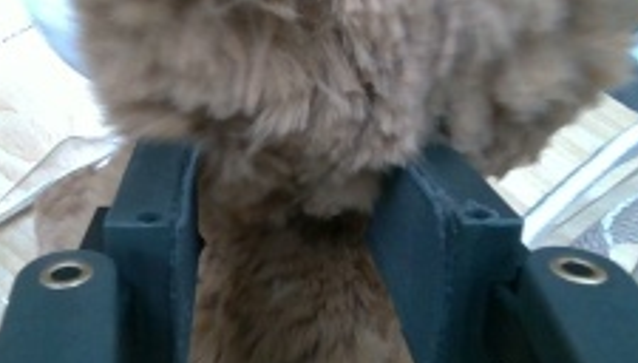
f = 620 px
Q: how far away is pixel (x=474, y=49) from the camera in this shot
Give it in millimetres. Tell me briefly.
A: Somewhere near 88 mm.
Q: how far away is pixel (x=276, y=267) from the camera in this shot
Give it in millimetres. Tell me briefly.
A: Somewhere near 105 mm.
Q: how far away is pixel (x=387, y=177) from the camera in this shot
Give it in millimetres. Tell me briefly.
A: Somewhere near 93 mm.
Q: how far away is pixel (x=46, y=299) from the camera in this shot
Give it in millimetres. Tell me briefly.
A: Somewhere near 61 mm.
